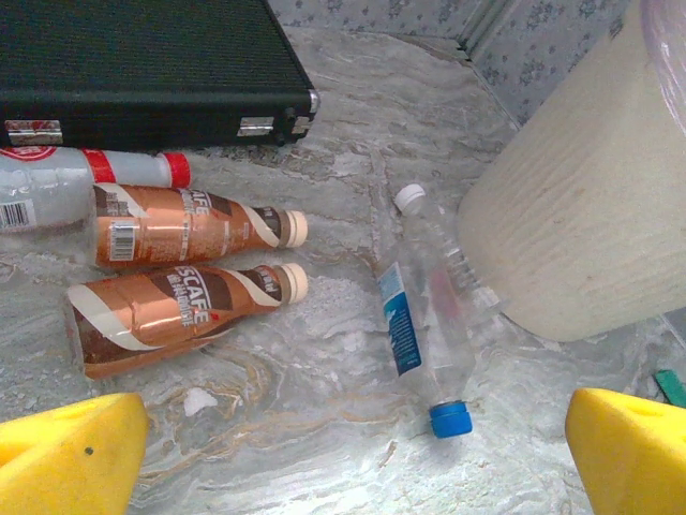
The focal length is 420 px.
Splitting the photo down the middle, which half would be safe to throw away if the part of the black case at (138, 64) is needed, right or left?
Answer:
right
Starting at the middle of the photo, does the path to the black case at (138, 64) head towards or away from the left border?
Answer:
towards
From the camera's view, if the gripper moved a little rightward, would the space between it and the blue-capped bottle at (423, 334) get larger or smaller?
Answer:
smaller
